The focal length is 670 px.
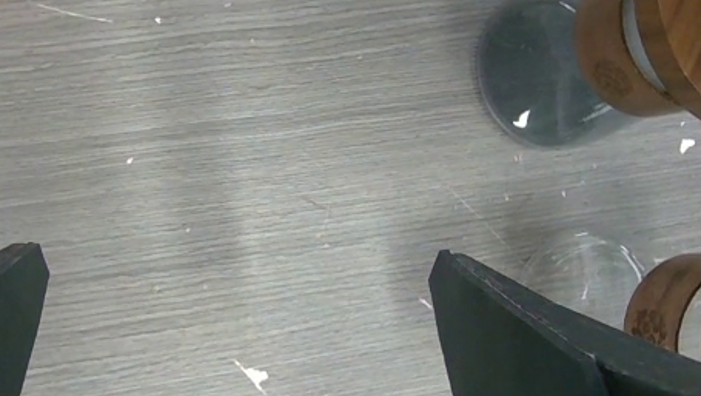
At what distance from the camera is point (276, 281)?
344 millimetres

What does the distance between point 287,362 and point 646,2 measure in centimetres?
22.6

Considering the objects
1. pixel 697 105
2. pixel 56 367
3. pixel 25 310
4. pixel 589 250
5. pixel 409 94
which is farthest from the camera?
pixel 589 250

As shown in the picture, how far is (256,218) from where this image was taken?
13.41 inches

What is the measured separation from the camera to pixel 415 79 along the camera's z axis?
1.204ft

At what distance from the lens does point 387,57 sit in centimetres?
36.2

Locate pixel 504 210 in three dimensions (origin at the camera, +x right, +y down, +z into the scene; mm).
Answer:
(82, 7, 382)

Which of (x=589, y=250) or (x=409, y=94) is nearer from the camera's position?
(x=409, y=94)

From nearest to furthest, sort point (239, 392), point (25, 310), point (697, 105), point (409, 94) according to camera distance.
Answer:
point (25, 310) → point (697, 105) → point (239, 392) → point (409, 94)

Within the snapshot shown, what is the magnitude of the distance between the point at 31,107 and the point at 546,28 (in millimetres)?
279

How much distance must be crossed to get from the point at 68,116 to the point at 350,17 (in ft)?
0.510

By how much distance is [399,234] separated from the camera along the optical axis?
364 mm

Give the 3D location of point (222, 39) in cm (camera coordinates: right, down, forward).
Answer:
(-6.6, -8.2, 33.6)

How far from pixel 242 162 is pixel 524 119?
0.158 metres

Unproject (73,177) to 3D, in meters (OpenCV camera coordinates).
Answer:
(-0.137, -0.010, 0.313)

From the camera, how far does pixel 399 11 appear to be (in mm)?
365

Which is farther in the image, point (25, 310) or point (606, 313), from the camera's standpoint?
point (606, 313)

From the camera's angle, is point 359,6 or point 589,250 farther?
point 589,250

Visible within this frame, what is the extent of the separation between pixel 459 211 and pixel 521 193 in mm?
38

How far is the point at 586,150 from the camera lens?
0.397 metres

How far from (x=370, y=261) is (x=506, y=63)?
132 mm

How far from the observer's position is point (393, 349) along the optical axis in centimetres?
36.3

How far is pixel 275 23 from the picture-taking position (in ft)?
1.128
